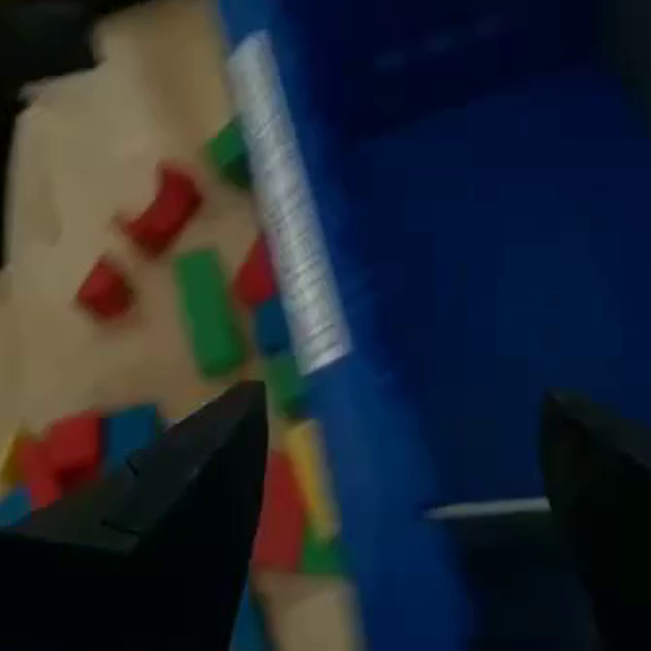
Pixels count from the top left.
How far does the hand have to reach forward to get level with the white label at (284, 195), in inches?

Approx. 4.2 inches.

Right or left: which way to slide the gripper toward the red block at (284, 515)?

Going by the photo, left.

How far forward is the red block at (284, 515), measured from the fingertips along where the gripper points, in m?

Something like 0.182 meters.

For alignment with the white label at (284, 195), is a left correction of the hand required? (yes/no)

Yes.

